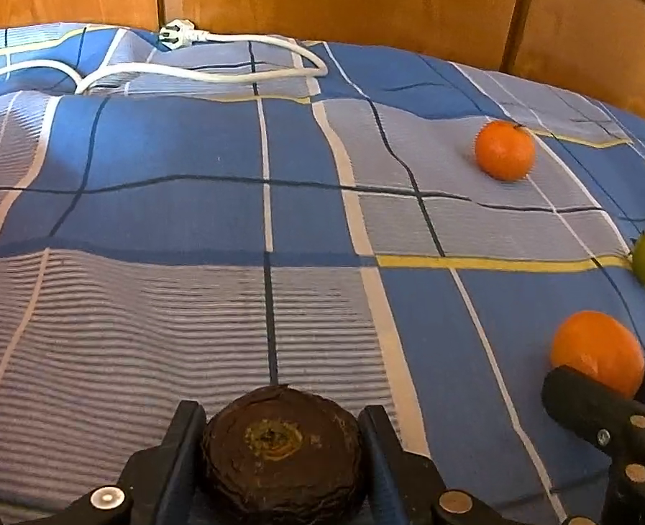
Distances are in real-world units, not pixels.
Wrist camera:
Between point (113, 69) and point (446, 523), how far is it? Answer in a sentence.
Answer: The vector from point (446, 523) to point (113, 69) has a length of 29.5 centimeters.
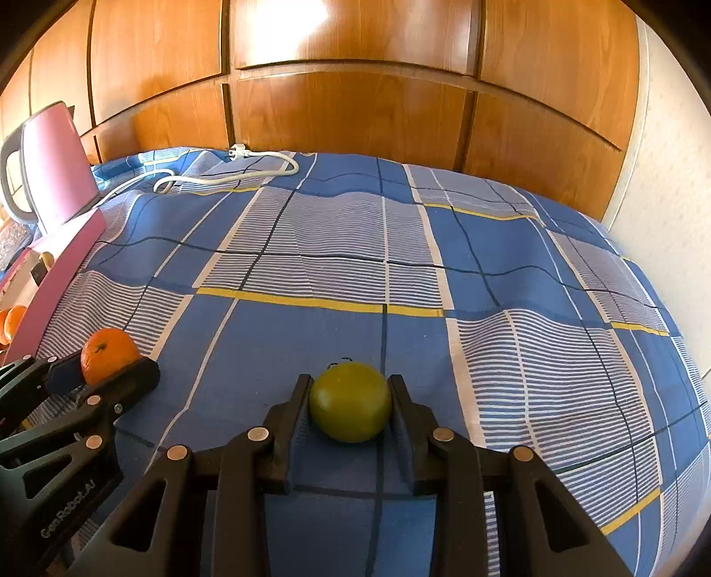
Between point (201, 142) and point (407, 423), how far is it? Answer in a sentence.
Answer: The vector from point (407, 423) to point (201, 142) has a length of 53.2 centimeters.
